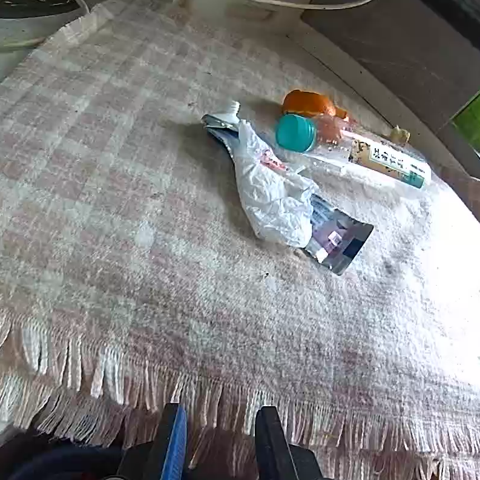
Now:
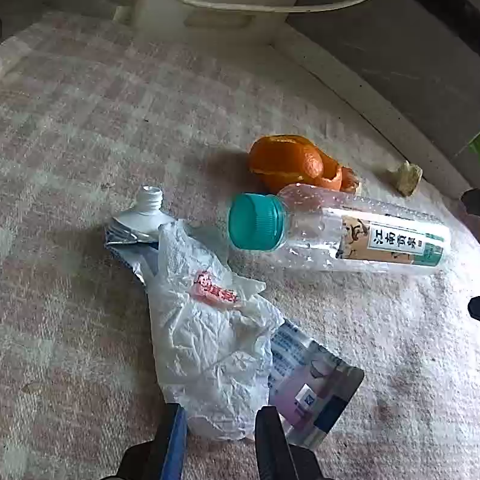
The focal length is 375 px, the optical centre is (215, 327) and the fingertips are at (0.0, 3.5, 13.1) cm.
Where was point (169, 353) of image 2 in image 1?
[250, 188]
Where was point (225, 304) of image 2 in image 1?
[281, 171]
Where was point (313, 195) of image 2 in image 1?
[332, 121]
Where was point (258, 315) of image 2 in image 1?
[301, 183]
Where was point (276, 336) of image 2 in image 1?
[312, 201]
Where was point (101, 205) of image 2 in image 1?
[190, 114]
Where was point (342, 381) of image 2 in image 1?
[359, 230]
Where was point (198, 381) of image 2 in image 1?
[269, 205]
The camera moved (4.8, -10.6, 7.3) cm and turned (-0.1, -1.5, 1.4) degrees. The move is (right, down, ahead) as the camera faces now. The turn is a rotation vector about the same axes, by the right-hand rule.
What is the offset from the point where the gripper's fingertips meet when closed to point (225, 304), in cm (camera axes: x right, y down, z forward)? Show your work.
Match in image 1: (281, 171)
Lens distortion: too large to triangulate
Depth by eye ≈ 18.5 cm
Right of the camera = (x - centre x) · depth / focal length = (225 - 215) · 18.5 / 375 = 0.5 cm
Down from the camera = (y - centre y) · depth / focal length = (304 - 327) · 18.5 / 375 = -1.1 cm
From the fingertips = (right, down, depth) - fingertips = (0.5, -1.1, 18.5) - (0.0, 3.5, 13.1) = (0.5, -4.6, 5.4) cm
If I closed now, would that point be between the fingertips? no
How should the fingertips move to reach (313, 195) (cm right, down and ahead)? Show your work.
Match in image 1: (332, 121)
Lens distortion: too large to triangulate
Depth by eye ≈ 20.3 cm
Right of the camera ≈ 5.7 cm
Down from the camera ≈ -7.7 cm
From the fingertips = (right, down, depth) - fingertips = (5.7, -7.7, 20.3) - (0.0, 3.5, 13.1) = (5.7, -11.2, 7.2) cm
If I closed now, would that point be between the fingertips? no
